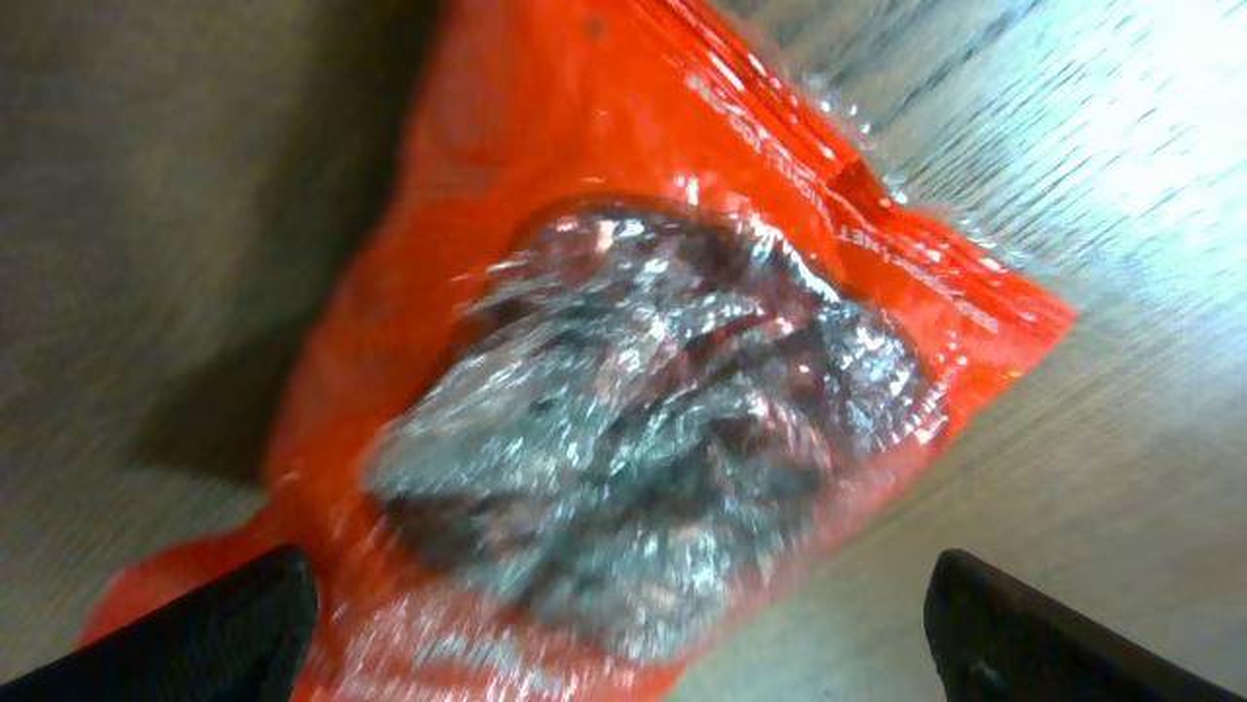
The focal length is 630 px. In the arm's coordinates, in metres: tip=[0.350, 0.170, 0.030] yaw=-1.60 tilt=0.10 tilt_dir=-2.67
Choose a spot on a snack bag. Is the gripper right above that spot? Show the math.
Snack bag: at (659, 348)
Spot straight below the gripper: (611, 464)
Gap right in the picture ≈ 0.008 m
Gap up in the picture ≈ 0.023 m
Picture right, in the arm's axes = (cos(yaw), sin(yaw)) = (cos(-1.60), sin(-1.60)) = (-0.029, -1.000)
Picture up, in the arm's axes = (-sin(yaw), cos(yaw)) = (1.000, -0.029)
Move = gap right · picture right + gap up · picture up = 0.008 · (-0.029, -1.000) + 0.023 · (1.000, -0.029) = (0.023, -0.009) m
Goal = tip + move = (0.350, 0.170) + (0.023, -0.009) = (0.373, 0.161) m
Length of the move = √(0.023² + (-0.009)²) = 0.025 m
Lined up (within 0.02 m)? 0.025 ≥ 0.02, so no
